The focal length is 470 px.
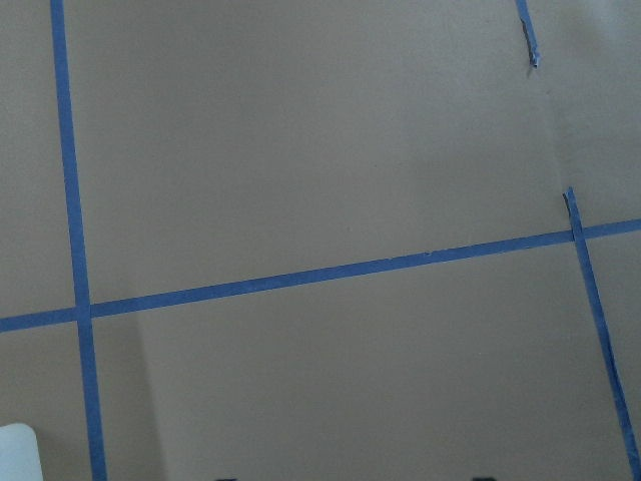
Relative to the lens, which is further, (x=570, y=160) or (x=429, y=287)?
(x=570, y=160)

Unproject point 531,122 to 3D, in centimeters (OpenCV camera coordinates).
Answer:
(18.6, -10.6, 41.1)

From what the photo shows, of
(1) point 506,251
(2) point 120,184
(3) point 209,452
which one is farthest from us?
(1) point 506,251

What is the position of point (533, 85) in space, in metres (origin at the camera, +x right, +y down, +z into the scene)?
(0.191, -0.141, 0.418)

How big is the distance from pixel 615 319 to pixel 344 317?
231 millimetres

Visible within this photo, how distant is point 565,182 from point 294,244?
9.54 inches

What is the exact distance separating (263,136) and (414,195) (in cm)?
13.3

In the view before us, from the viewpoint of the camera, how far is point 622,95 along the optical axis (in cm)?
42.6

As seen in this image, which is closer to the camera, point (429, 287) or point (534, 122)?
point (429, 287)

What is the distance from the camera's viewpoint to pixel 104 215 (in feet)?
1.166

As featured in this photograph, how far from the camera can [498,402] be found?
0.369m

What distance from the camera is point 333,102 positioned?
39.3 cm

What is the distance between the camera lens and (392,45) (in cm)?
40.8

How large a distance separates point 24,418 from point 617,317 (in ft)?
1.532

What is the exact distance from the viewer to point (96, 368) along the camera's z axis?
33.7 centimetres

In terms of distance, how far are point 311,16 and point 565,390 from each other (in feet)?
1.239

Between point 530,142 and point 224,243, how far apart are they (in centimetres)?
27.6

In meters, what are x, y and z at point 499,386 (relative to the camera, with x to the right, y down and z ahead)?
(0.142, 0.114, 0.371)

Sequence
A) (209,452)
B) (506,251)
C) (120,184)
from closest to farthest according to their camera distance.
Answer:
(209,452)
(120,184)
(506,251)

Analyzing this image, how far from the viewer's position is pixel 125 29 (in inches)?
15.01

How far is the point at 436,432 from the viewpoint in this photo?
35.9 centimetres

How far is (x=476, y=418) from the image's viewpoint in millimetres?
365

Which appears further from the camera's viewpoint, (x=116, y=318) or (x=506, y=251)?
(x=506, y=251)
